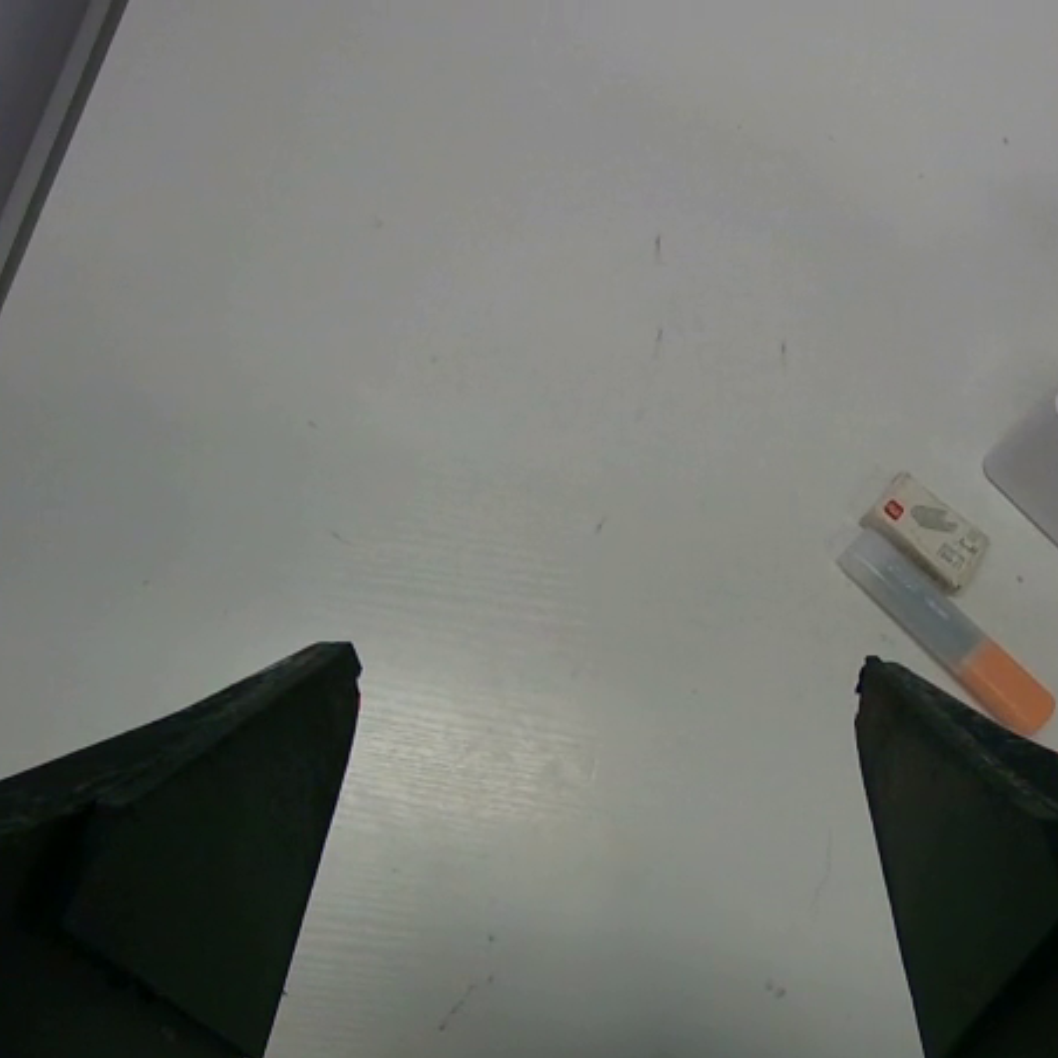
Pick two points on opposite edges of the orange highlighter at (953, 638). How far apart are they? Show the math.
Actual size ≈ 11.6 cm
Endpoints: (854, 543), (1043, 725)
Apparent size = √((1043 − 854)² + (725 − 543)²) = 262 px
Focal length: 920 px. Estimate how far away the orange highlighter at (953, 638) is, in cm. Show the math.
Distance from the camera = focal length × actual size ÷ apparent size = 920 × 11.6 ÷ 262 = 40.7 cm
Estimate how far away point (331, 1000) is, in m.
0.353
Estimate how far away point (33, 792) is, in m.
0.085
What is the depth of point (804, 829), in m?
0.396
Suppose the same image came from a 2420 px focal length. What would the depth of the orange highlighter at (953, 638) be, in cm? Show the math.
Distance from the camera = focal length × actual size ÷ apparent size = 2420 × 11.6 ÷ 262 = 107.1 cm
